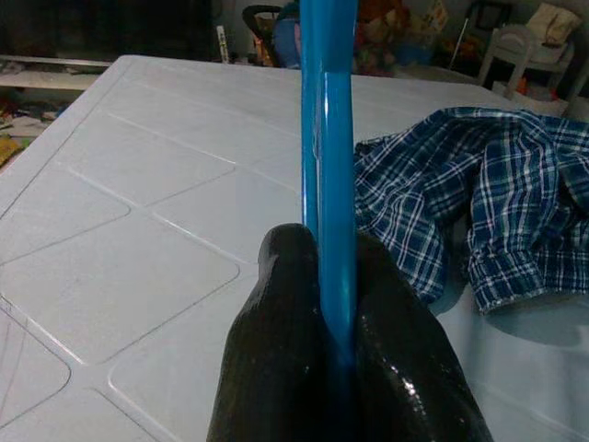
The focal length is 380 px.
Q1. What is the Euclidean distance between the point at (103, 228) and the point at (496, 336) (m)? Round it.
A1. Around 0.27 metres, point to point.

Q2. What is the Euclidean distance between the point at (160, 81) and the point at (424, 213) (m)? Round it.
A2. Around 0.50 metres, point to point.

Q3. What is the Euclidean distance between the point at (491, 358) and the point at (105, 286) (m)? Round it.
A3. Around 0.23 metres, point to point.

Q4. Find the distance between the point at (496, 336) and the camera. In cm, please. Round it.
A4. 22 centimetres, roughly.

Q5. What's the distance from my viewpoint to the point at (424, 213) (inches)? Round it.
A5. 10 inches, roughly.

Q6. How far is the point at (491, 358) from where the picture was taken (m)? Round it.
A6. 0.21 metres.

